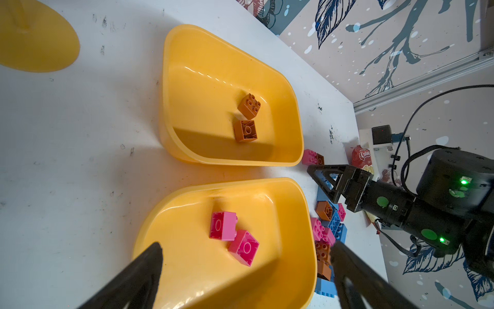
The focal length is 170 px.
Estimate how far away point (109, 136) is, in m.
0.188
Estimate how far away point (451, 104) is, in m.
0.605
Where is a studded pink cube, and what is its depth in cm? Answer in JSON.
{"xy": [318, 229], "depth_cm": 36.5}
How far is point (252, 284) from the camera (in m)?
0.259
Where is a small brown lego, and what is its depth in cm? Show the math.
Location: (249, 106)
Endpoints: (242, 113), (256, 100)
Size in the image = sqrt((256 - 242)^2 + (113 - 100)^2) = 19 px
True size: about 3.5 cm
Distance = focal length * true size / size in the image = 170 * 3.5 / 19 = 31.3 cm
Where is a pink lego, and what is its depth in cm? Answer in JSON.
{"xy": [242, 248], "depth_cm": 23.6}
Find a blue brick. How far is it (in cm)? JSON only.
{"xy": [325, 286], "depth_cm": 32.3}
